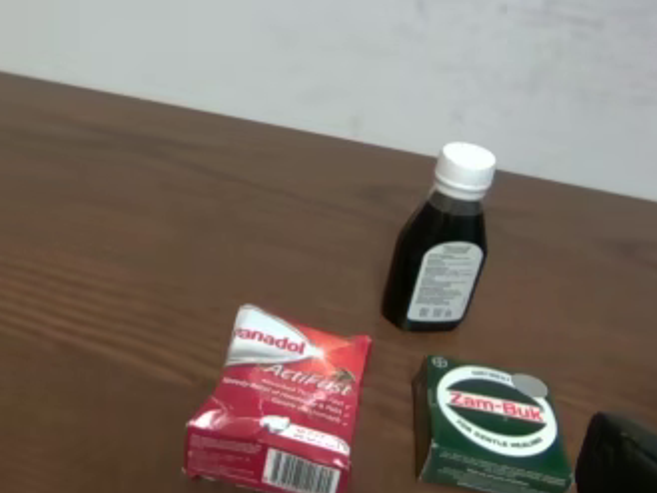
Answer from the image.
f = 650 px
If the wrist camera rolled 180 degrees about its lens axis, on which side of the red Panadol packet at [272, 426] would the white cap at [466, 160] appear, right or left?
left
Which of the white cap at [466, 160] or the red Panadol packet at [272, 426] would be the wrong answer to 'which is smaller in real life?'
the red Panadol packet
Would it be false to say the red Panadol packet at [272, 426] is to the right of the white cap at [466, 160] from the camera's view?
yes
